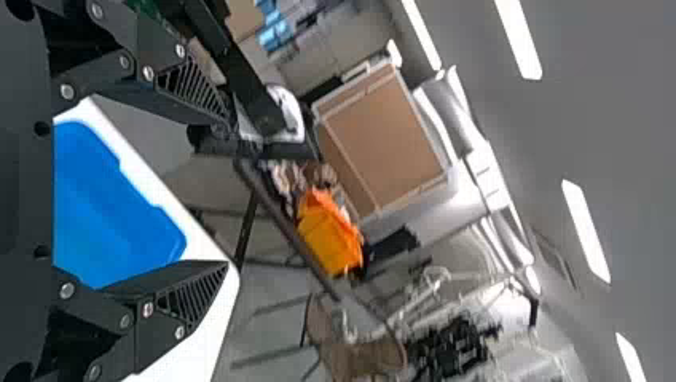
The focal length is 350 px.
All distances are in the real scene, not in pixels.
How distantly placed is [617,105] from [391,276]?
333.6 centimetres

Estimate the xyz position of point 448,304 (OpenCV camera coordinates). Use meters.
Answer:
(1.333, 1.453, 4.339)

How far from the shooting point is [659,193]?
8.001ft

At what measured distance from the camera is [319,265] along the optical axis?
1.441 metres

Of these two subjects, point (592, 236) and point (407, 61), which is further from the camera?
point (407, 61)

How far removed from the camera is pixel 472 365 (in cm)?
286.6

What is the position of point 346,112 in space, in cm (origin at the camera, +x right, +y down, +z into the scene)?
(4.0, -77.2, 344.6)

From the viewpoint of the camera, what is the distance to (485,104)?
432.0 cm

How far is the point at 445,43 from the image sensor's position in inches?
173.72

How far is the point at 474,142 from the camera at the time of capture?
13.637ft

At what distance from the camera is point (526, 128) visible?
3.700 m

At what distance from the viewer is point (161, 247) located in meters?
0.541

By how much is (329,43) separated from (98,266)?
5.118m

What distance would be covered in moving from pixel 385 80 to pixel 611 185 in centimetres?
217.9

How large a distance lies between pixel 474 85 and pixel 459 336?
118.55 inches

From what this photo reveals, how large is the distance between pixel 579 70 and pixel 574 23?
36.1 centimetres

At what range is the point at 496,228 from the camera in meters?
4.950

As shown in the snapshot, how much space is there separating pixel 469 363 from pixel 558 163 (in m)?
2.132

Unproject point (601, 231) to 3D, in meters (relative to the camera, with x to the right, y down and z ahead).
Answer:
(2.543, 0.413, 3.366)

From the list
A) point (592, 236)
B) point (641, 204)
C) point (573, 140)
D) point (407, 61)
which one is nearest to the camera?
point (641, 204)

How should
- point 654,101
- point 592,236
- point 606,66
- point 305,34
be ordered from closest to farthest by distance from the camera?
1. point 654,101
2. point 606,66
3. point 592,236
4. point 305,34

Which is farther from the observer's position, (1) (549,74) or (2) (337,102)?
(2) (337,102)

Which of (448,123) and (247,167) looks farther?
(448,123)
